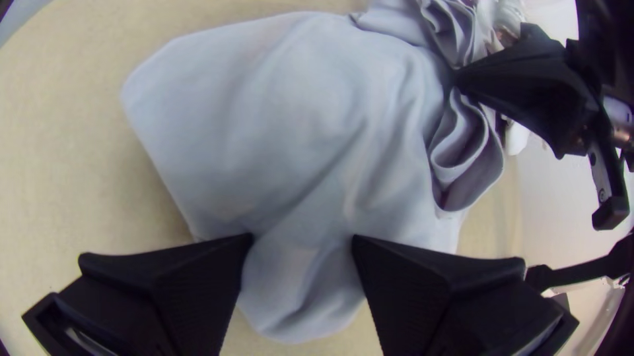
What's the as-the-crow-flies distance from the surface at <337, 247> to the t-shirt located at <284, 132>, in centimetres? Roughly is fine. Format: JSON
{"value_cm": 6}

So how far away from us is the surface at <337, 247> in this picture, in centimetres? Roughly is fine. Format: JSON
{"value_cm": 10}

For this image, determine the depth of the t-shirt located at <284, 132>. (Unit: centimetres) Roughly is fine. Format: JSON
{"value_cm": 10}

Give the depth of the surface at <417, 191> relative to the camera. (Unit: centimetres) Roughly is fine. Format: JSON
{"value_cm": 11}

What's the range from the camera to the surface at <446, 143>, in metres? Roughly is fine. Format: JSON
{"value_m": 0.12}

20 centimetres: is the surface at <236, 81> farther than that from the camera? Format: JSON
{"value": false}

